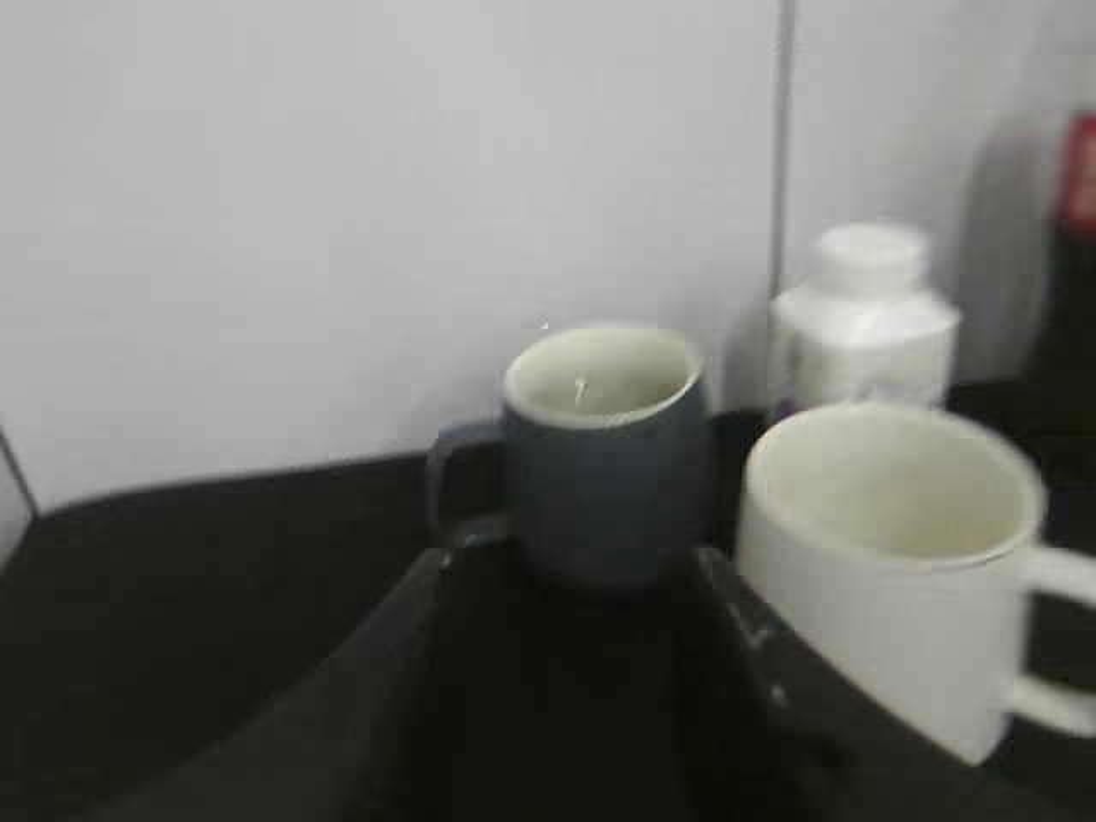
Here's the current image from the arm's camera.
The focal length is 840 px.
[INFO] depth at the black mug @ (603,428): 29.4 cm
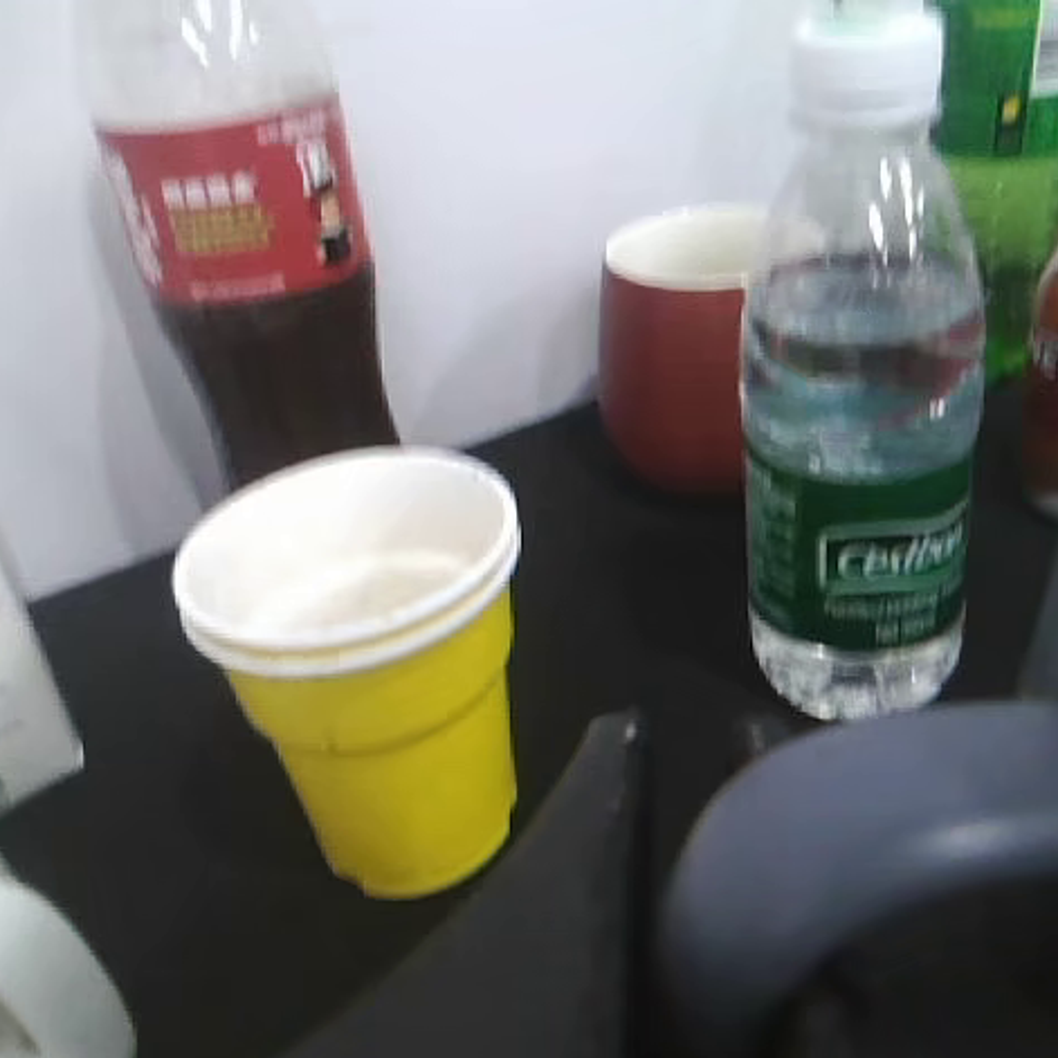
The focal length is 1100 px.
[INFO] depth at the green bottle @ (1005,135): 40.2 cm
